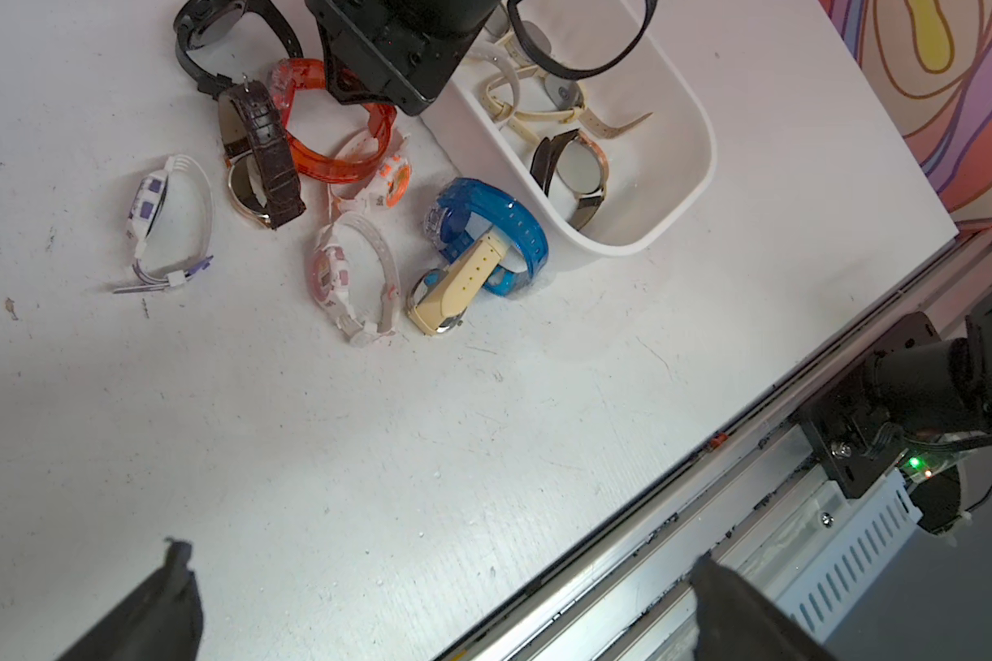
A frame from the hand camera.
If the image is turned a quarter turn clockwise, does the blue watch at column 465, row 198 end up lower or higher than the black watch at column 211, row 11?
Lower
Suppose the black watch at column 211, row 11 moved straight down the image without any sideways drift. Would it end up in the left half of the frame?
Yes
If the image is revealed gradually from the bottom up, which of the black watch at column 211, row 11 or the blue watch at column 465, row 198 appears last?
The black watch
